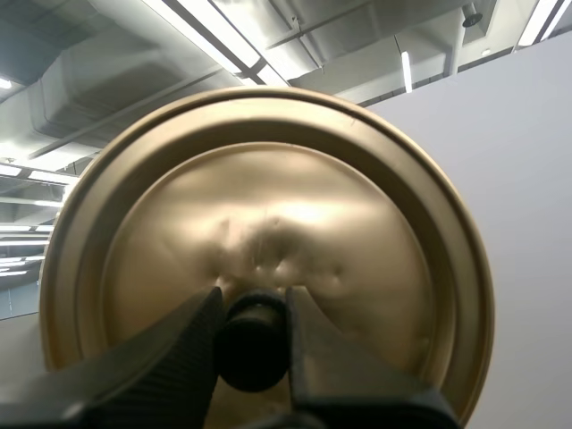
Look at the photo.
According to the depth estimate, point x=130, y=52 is 2.79 m from the camera.
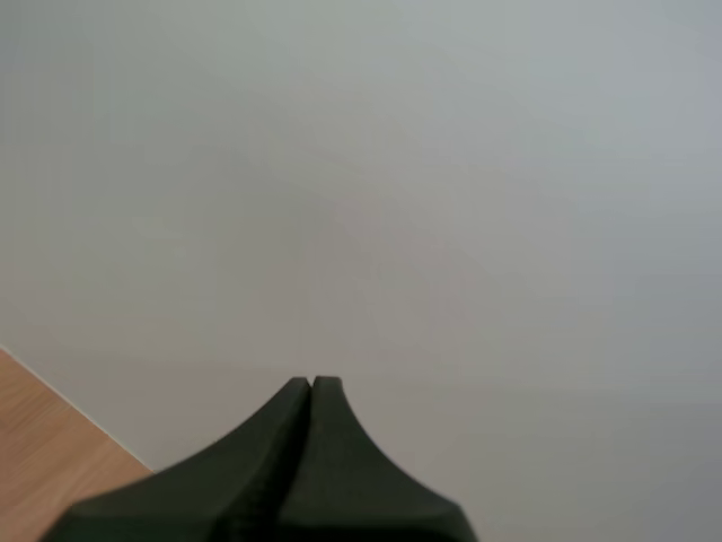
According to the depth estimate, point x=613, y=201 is 0.28 m from the camera.
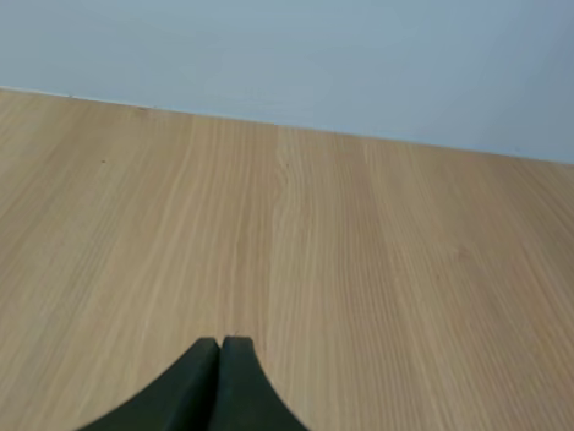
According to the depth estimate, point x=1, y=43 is 0.42 m from the camera.
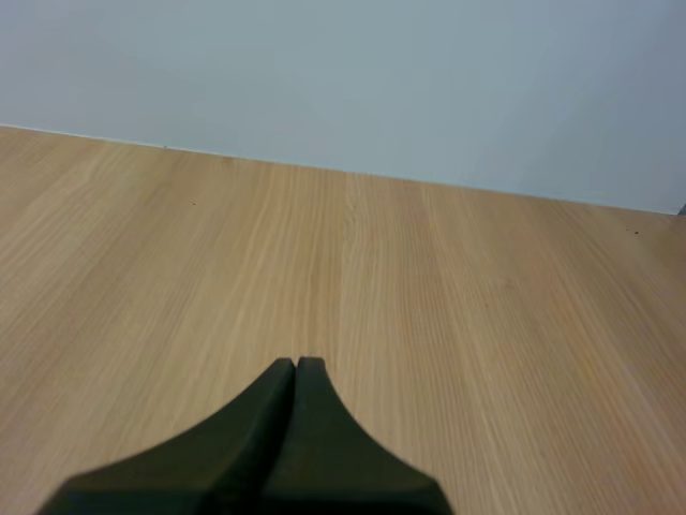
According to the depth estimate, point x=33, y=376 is 0.23 m from the camera.
